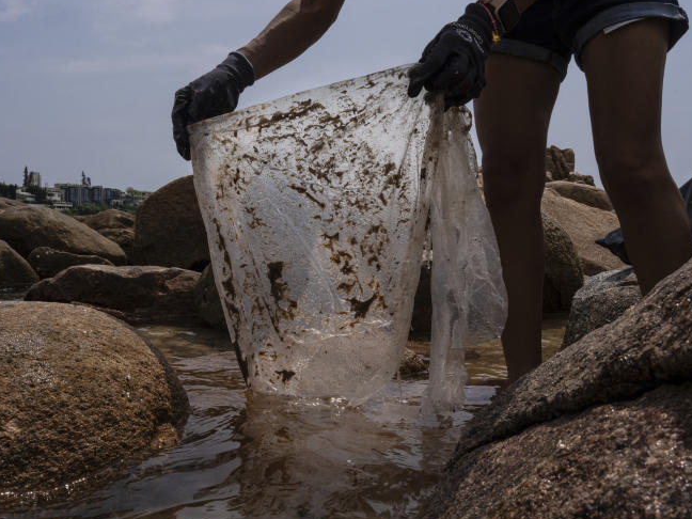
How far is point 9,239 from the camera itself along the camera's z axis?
40.3ft

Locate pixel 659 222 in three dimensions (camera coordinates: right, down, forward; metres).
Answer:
(0.98, -0.12, 2.15)

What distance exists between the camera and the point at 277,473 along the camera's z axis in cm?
215

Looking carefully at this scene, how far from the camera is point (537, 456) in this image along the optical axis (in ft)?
4.13

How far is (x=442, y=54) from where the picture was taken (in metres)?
2.00

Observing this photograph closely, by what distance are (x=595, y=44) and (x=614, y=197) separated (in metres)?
0.51

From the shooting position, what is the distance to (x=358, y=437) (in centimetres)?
252

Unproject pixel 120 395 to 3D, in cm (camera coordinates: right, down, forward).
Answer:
(-82, 49, 235)

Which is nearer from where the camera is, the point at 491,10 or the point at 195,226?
the point at 491,10

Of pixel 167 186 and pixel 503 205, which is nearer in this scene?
pixel 503 205

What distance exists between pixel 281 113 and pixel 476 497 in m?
1.56

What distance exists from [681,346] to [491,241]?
108 centimetres

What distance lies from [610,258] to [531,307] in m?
6.29

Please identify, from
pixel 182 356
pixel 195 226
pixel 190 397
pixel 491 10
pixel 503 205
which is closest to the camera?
pixel 491 10

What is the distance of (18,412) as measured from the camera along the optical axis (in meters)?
2.09

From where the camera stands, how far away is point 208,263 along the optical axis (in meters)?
9.50

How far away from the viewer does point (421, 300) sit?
528 cm

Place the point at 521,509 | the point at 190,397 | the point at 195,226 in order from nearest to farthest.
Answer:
the point at 521,509, the point at 190,397, the point at 195,226

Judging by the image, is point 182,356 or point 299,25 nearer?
point 299,25

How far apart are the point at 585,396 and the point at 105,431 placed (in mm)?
1627

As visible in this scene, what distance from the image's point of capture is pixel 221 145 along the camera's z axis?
2.49m

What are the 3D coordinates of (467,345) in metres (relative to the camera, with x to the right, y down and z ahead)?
(0.39, 0.28, 2.17)

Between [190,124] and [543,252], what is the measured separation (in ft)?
4.76
